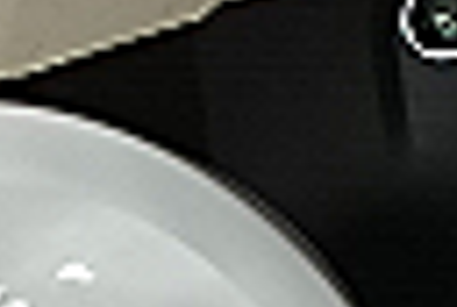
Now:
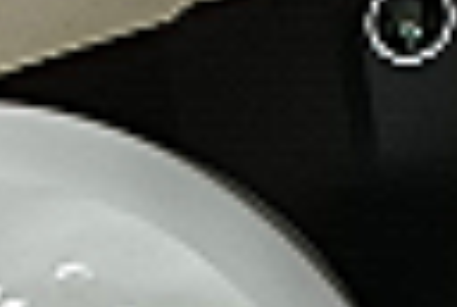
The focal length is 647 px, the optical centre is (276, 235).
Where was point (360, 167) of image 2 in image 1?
[393, 168]
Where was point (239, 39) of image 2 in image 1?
[269, 37]
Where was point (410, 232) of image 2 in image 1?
[445, 233]
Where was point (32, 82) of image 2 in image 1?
[55, 82]
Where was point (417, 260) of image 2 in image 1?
[452, 263]
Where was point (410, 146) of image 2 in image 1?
[445, 146]
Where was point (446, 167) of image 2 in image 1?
out of view
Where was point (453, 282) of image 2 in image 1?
out of view
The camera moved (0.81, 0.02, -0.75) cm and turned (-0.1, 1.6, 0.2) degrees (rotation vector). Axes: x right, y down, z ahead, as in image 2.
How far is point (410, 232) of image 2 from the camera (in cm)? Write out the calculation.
In image 1: (445, 233)
Lens distortion: small
Corrected for the turn = (445, 233) rotated by (0.1, -1.6, -0.2) degrees = (426, 231)
Shift in x = 426 - 410 = 16 px
Pixels from centre = 426 - 276 = 150 px
Depth = (focal length * move right - pixels from centre * move ahead) / shift = (647 * 0.81 - 150 * (-0.75)) / 16 = (524.07 - (-112.5)) / 16 = 636.57 / 16 = 39.8 cm
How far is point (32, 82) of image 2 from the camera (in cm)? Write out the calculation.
In image 1: (55, 82)
Lens distortion: small
Corrected for the turn = (55, 82) rotated by (0.1, -1.6, -0.2) degrees = (34, 80)
Shift in x = 34 - 32 = 2 px, too small to triangulate
Depth by eye ≈ 58.8 cm
